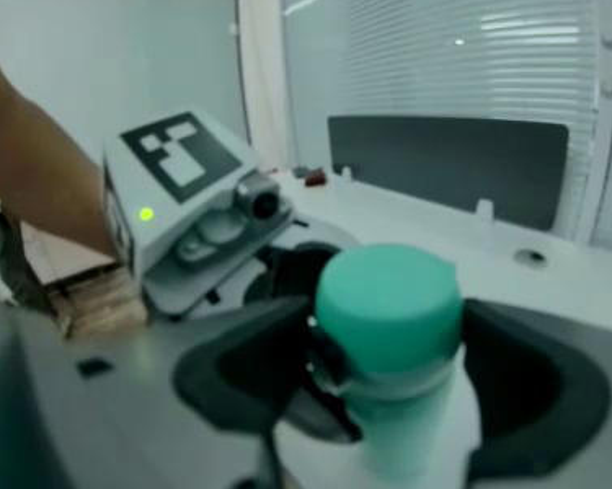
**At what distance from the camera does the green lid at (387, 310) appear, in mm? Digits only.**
77

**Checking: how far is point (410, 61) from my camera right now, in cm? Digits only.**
50.0

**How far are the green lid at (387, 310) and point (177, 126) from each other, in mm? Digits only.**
146

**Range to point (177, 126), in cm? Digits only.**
13.3

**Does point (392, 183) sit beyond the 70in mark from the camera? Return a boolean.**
false

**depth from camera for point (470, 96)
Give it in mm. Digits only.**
408

